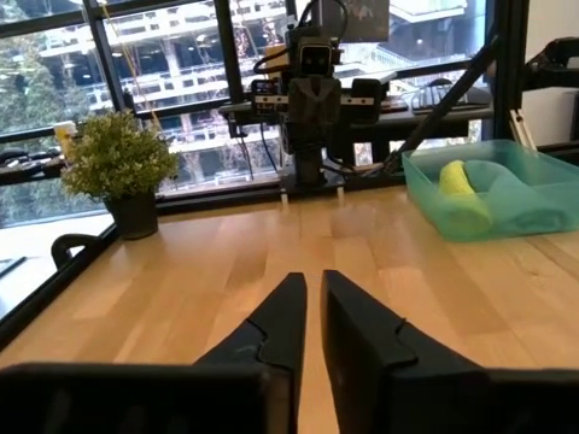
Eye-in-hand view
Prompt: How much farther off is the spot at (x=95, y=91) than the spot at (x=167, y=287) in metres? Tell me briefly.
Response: Approximately 2.421 metres.

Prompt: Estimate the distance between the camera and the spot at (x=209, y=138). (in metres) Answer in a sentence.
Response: It's about 2.971 metres away.

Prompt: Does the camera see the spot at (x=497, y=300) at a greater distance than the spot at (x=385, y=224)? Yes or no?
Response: no

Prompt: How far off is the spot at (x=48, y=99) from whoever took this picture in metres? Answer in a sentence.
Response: It's 2.926 metres away.

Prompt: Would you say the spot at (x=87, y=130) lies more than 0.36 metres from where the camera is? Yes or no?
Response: yes

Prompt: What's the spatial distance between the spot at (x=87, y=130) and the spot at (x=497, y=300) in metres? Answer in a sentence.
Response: It's about 0.597 metres.

